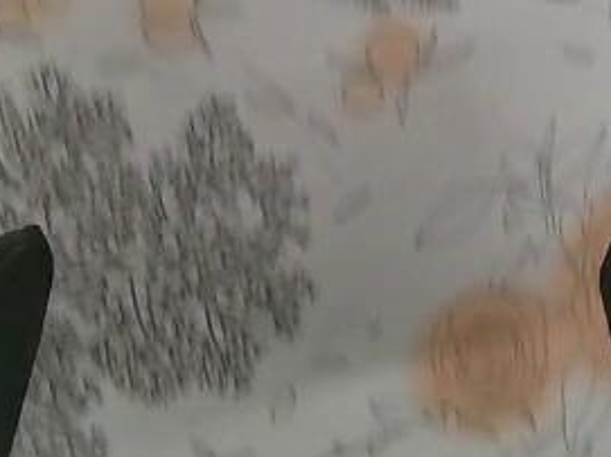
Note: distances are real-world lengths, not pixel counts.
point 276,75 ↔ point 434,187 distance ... 0.041 metres
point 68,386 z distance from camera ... 0.173 metres
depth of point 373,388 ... 0.184 metres
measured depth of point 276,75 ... 0.180 metres
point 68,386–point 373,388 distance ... 0.060 metres
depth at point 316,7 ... 0.181 metres
